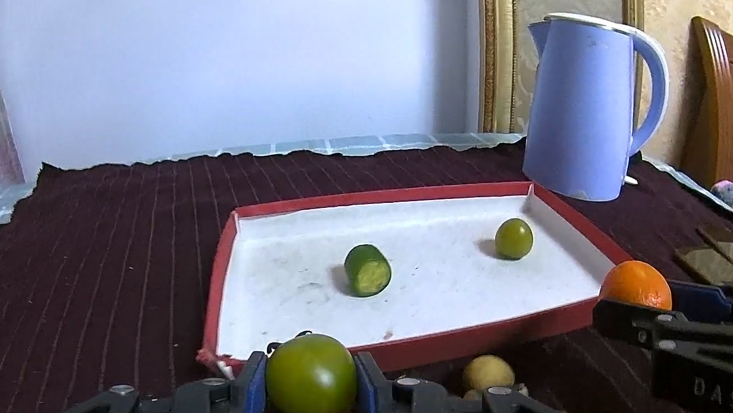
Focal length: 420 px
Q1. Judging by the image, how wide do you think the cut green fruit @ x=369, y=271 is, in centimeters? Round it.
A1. roughly 3 cm

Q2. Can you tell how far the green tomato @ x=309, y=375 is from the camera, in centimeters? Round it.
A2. roughly 13 cm

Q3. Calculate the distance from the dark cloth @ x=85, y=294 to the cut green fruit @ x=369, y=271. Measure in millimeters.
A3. roughly 250 mm

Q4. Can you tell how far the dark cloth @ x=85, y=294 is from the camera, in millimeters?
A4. roughly 341 mm

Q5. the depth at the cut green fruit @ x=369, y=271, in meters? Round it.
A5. roughly 0.31 m

